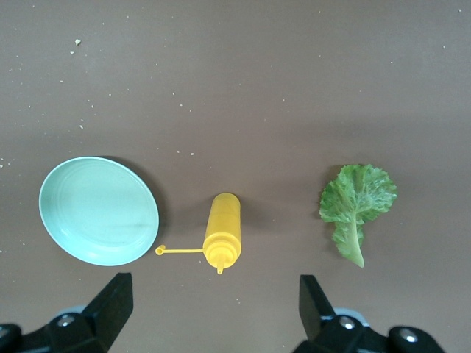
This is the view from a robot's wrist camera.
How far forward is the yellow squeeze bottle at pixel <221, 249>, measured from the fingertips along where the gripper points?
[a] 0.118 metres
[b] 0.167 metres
b
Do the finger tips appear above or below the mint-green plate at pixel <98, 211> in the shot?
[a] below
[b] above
a
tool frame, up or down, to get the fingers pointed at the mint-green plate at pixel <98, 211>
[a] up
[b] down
b
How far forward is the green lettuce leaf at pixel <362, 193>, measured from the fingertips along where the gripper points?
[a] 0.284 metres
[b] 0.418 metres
a
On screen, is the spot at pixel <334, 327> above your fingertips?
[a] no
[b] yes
a
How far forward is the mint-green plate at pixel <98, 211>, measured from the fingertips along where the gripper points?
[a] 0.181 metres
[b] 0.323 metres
b
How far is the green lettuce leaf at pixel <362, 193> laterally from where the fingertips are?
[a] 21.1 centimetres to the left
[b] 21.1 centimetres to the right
b
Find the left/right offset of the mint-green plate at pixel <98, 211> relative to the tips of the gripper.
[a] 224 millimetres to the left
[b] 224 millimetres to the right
a
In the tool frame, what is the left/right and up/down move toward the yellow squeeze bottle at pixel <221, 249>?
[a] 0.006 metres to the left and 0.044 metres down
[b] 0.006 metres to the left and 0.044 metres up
a
